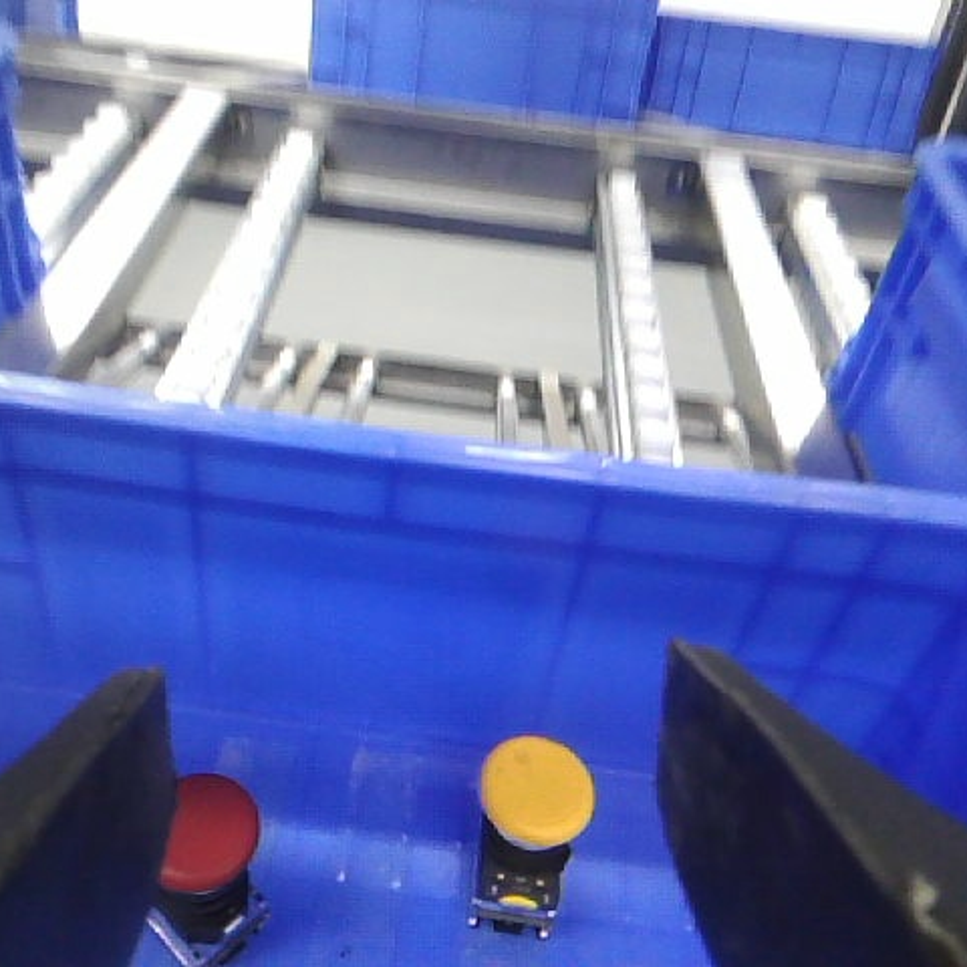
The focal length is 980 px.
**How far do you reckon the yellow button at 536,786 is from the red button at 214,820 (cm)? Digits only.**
10.3

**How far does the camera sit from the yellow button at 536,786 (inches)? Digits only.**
12.7

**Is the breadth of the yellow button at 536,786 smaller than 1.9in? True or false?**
True

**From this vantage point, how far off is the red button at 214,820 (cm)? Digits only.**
30.7

